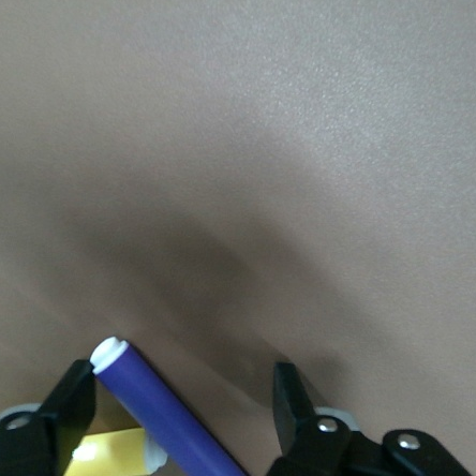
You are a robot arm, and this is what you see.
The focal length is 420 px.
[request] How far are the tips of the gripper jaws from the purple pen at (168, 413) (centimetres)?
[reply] 1.9cm
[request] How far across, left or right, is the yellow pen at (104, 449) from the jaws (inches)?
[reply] Left: 1.1in
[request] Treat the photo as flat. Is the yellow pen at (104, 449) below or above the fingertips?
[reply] Below
